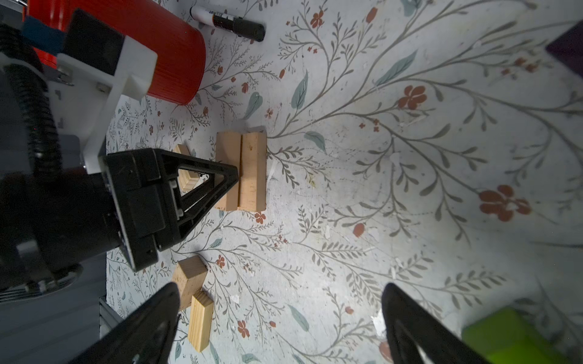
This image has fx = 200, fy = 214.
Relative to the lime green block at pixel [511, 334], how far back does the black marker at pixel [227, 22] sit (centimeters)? around 13.4 cm
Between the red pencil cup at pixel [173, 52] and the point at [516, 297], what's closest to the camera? the point at [516, 297]
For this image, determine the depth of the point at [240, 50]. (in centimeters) around 23.9 cm
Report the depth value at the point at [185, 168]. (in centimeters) around 16.0 cm
